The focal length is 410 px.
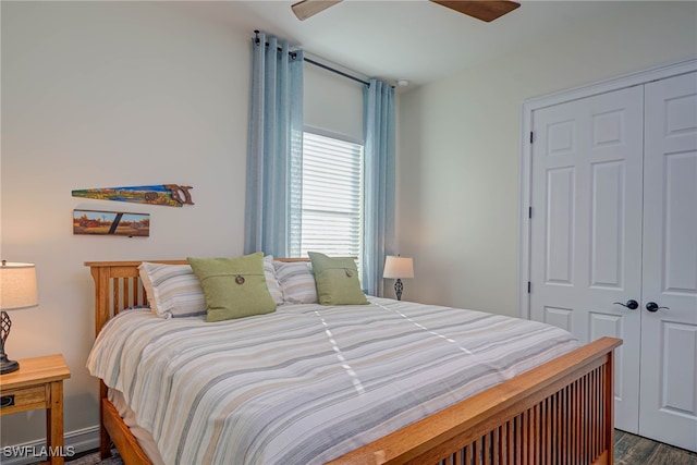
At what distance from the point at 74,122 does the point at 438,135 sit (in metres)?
2.95

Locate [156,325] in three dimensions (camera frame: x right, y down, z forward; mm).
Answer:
(-942, 454, 2014)

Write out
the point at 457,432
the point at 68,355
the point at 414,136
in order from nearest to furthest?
the point at 457,432 < the point at 68,355 < the point at 414,136

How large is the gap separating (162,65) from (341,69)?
1.62m

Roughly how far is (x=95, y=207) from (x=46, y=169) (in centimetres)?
32

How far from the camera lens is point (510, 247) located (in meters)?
3.42

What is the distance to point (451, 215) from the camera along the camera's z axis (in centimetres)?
387

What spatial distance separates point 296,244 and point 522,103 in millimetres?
2170

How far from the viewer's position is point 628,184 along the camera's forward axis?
2.75 m

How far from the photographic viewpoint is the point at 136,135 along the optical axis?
2684 mm

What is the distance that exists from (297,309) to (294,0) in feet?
6.72

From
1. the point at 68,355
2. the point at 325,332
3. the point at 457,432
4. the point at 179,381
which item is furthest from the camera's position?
the point at 68,355

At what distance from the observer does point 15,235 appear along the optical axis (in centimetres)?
226

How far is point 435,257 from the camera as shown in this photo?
3996mm

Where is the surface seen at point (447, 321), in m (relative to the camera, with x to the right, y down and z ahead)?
(0.52, 0.47, 2.17)

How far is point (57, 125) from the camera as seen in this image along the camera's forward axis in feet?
7.88

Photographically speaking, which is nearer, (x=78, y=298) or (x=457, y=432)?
(x=457, y=432)

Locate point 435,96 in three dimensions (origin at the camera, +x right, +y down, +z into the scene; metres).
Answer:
(0.85, -1.34, 4.03)

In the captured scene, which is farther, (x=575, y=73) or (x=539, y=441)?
(x=575, y=73)

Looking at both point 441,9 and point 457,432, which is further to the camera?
point 441,9

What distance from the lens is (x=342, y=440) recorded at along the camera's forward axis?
39.7 inches

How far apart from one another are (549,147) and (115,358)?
3.20 meters

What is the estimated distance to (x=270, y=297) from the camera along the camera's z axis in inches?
97.3
